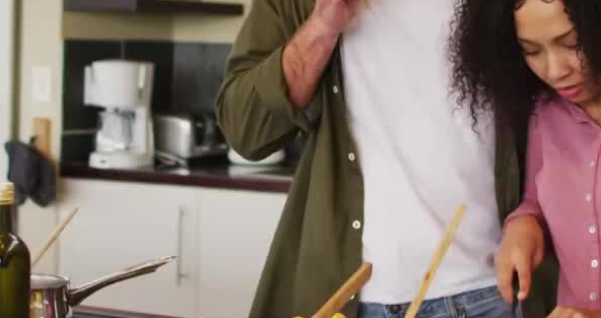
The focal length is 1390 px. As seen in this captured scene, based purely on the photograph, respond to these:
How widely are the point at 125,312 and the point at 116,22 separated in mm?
2803

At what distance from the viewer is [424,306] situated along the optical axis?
7.15 feet

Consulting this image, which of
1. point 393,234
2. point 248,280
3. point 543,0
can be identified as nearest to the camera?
point 543,0

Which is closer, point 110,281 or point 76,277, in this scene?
point 110,281

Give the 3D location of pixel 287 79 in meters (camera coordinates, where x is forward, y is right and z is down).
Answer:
(2.23, -0.02, -0.13)

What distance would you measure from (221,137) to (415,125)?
284 cm

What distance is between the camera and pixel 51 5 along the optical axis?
4801mm

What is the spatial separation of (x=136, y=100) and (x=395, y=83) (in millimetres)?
2638

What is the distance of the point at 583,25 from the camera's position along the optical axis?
1833 millimetres

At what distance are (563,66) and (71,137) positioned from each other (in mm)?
3231

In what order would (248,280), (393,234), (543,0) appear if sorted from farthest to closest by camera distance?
(248,280) > (393,234) > (543,0)

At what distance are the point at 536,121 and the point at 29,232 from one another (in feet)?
10.3

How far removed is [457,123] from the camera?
2223 millimetres

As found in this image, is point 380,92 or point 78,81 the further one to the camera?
point 78,81

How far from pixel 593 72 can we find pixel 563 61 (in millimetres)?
47

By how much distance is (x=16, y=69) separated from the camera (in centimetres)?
493

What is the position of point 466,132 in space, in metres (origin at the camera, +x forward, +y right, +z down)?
(2.22, 0.27, -0.04)

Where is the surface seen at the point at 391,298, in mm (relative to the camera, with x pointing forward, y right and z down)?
(2194, 143, 219)

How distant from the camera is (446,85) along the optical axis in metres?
2.23

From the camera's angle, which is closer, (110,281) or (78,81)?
(110,281)

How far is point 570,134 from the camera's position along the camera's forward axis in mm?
1996

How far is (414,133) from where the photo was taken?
2.24 m

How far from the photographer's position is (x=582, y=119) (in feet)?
6.50
